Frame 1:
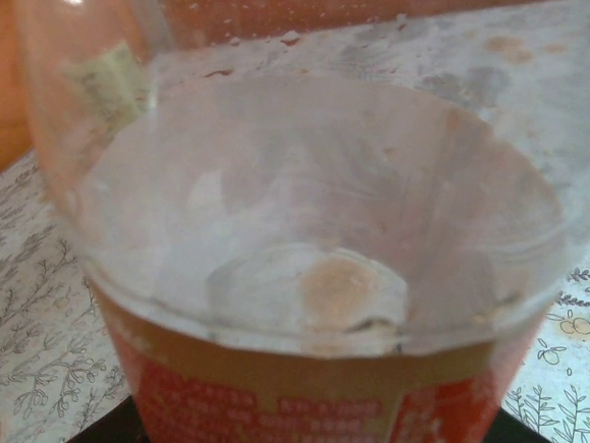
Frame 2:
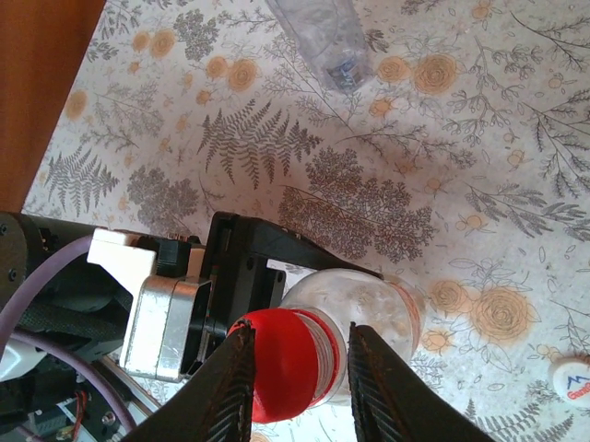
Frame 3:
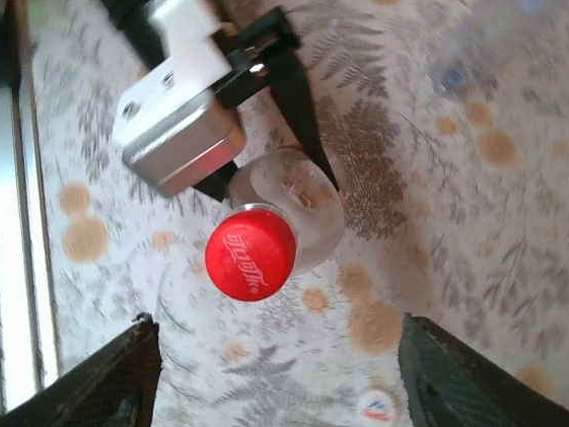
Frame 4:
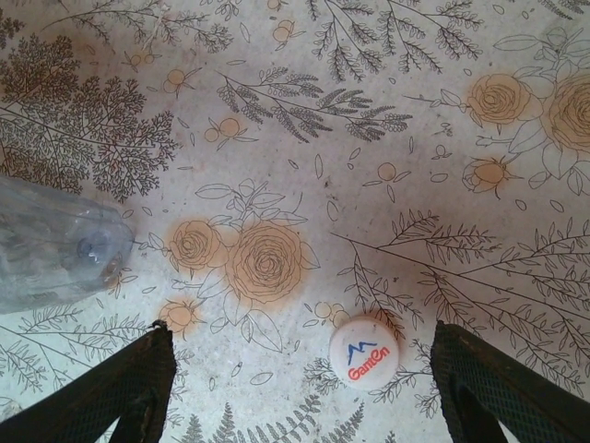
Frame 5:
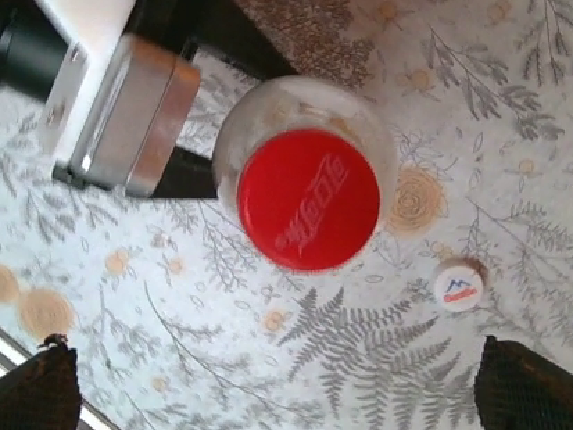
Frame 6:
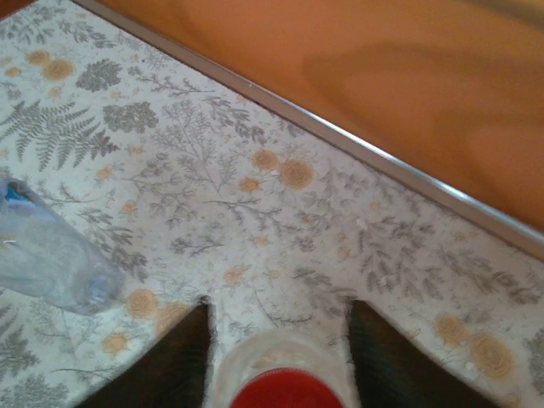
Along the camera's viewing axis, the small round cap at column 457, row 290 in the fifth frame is 35.4 centimeters out.
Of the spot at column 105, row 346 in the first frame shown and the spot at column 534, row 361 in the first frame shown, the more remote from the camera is the spot at column 105, row 346 in the first frame shown.
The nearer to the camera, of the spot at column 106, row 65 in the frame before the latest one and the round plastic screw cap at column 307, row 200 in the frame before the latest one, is the round plastic screw cap at column 307, row 200 in the frame before the latest one.
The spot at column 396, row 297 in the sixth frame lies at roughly 32.4 centimeters from the camera.
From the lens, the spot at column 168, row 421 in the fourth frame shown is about 18.4 centimeters away.
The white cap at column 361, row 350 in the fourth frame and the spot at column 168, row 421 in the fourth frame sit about 10.8 centimeters from each other.
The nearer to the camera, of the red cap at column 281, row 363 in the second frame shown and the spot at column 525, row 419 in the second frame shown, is the red cap at column 281, row 363 in the second frame shown.
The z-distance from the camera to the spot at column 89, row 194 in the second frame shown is 50.0 centimeters.
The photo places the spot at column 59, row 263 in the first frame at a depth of 31.9 centimeters.
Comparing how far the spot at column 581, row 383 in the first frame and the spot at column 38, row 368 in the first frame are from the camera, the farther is the spot at column 38, row 368 in the first frame.
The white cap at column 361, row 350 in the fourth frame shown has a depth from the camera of 16.1 centimeters.
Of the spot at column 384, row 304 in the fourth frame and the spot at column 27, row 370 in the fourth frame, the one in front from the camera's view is the spot at column 384, row 304 in the fourth frame.
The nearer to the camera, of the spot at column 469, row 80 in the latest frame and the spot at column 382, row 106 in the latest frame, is the spot at column 469, row 80 in the latest frame.
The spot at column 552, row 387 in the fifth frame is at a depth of 7.4 centimeters.
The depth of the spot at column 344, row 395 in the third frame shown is 33.1 centimeters.
